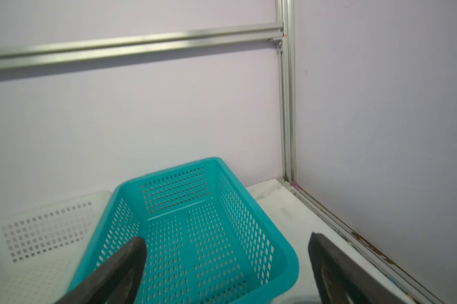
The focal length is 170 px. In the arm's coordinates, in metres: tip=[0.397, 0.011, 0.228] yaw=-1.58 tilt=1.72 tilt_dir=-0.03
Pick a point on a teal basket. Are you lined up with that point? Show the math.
Teal basket: pixel (289, 259)
Going straight down, the gripper lands: below the image
Error right in the image ≈ 0.059 m
Error up in the image ≈ 0.077 m
Image right, in the arm's axes = (cos(yaw), sin(yaw)) = (cos(-1.58), sin(-1.58)) = (-0.009, -1.000)
Image up, in the arm's axes = (-sin(yaw), cos(yaw)) = (1.000, -0.009)
Move = error right × image right + error up × image up = 0.059 × (-0.009, -1.000) + 0.077 × (1.000, -0.009) = (0.076, -0.060) m
Target = tip + move = (0.397, 0.011) + (0.076, -0.060) = (0.473, -0.049) m
Length of the move = √(0.076² + (-0.060)²) = 0.097 m
Lined up (within 0.02 m)? 0.097 ≥ 0.02, so no
